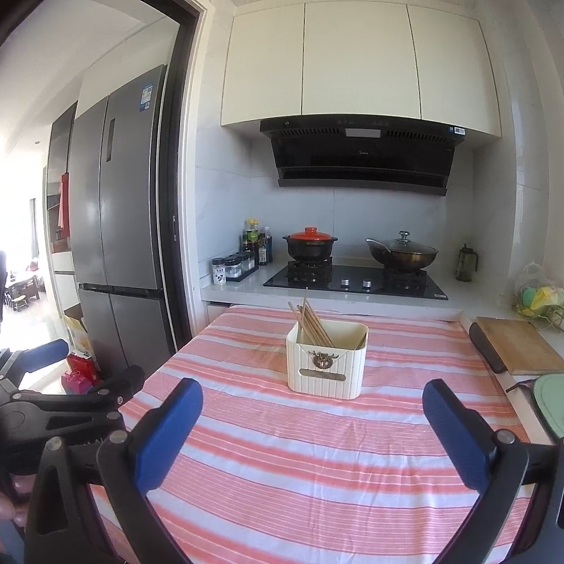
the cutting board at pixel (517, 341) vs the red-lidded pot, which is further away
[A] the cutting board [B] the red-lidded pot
[B] the red-lidded pot
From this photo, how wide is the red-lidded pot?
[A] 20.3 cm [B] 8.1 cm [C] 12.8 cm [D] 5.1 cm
[A] 20.3 cm
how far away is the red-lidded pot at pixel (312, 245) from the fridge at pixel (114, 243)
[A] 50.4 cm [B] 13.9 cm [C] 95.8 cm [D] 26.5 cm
[C] 95.8 cm
